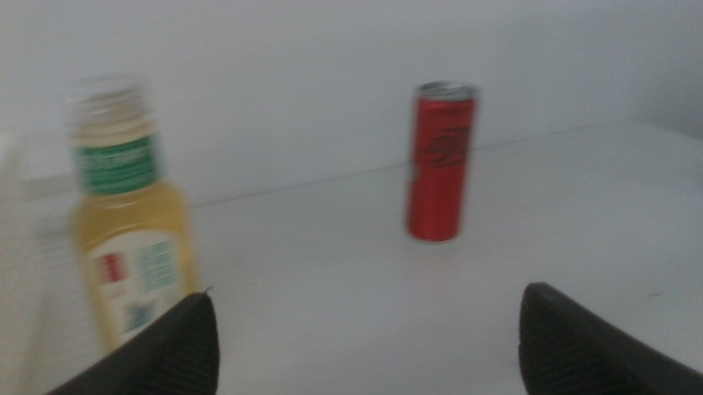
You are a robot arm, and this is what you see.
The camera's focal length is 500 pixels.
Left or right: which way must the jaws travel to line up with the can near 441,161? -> Right.
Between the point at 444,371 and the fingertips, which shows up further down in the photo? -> The point at 444,371.
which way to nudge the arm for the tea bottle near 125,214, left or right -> Left.
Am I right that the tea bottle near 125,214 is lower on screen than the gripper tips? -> No.
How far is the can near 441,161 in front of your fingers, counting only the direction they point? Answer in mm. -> 319 millimetres.
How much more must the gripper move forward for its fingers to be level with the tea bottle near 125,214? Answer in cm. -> 15.3 centimetres.
